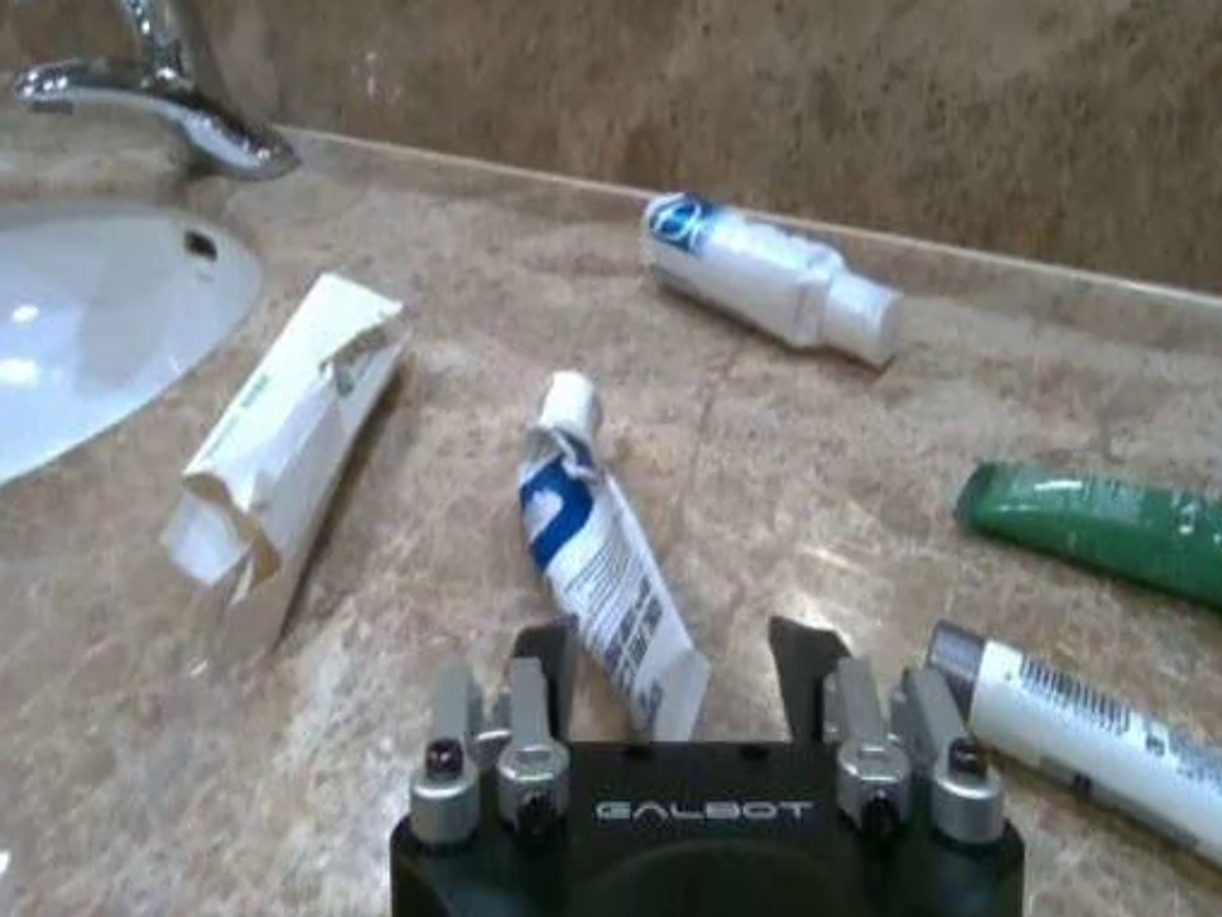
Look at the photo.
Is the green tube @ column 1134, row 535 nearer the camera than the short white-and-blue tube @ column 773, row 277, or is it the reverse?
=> the green tube
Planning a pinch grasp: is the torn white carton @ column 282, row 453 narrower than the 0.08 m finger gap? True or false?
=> true
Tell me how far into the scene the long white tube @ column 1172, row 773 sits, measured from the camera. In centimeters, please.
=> 19.2 cm
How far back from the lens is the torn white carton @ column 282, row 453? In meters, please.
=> 0.273 m
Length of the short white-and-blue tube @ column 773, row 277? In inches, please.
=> 5.2 in
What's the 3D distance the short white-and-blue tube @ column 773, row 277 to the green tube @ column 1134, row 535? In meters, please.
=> 0.158 m
